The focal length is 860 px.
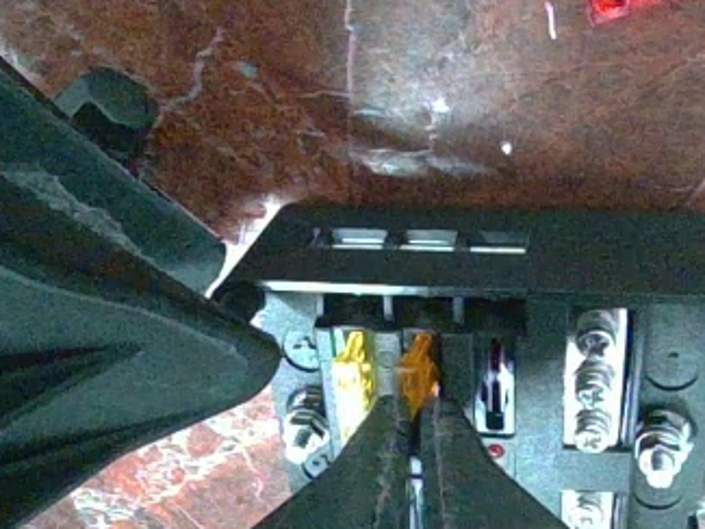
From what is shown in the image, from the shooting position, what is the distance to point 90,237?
110mm

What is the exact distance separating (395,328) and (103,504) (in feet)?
0.396

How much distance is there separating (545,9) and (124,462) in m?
0.150

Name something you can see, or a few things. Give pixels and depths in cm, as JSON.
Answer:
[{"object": "fuse box", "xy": [593, 241], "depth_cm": 14.2}]

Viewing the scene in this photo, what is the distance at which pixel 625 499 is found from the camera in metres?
0.155

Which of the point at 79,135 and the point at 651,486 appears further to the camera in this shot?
the point at 651,486

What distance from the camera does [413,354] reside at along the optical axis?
146mm

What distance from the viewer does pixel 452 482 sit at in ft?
0.321

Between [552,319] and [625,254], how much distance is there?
0.016 meters

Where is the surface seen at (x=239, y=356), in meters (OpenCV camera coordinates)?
(-0.018, 0.015, 0.141)

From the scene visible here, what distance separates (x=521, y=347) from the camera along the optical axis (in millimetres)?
142

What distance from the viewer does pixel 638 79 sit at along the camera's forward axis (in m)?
0.142

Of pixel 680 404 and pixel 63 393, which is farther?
pixel 680 404

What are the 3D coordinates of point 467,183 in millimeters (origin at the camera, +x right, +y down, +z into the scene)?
(22, -15, 159)

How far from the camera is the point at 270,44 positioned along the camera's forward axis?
15.6cm

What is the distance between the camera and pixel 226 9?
15.5 cm

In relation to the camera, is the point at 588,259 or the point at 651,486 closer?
the point at 588,259

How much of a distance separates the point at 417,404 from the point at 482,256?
0.027 m
